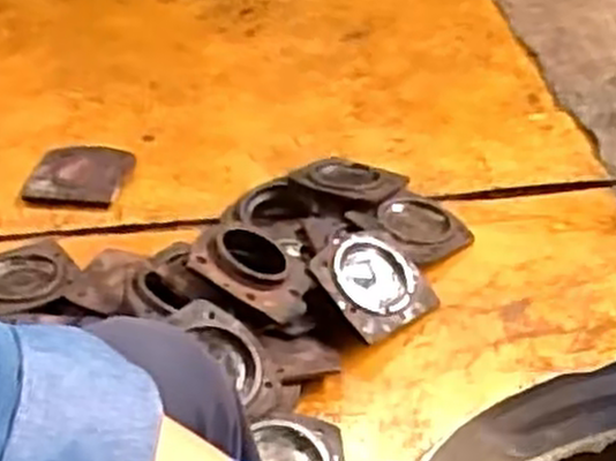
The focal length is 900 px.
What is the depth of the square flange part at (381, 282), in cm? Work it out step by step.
Edges: (338, 235), (406, 326)
Real span ≈ 15.8 cm
Span in pixels = √((406 - 338)² + (326 - 235)²) = 114 px
Depth = focal length · real span / span in pixels = 900 · 15.8 / 114 = 124.7 cm
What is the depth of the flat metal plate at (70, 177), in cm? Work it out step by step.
Edges: (27, 177), (130, 177)
Real span ≈ 18.4 cm
Span in pixels = 130 - 27 = 103 px
Depth = focal length · real span / span in pixels = 900 · 18.4 / 103 = 160.8 cm
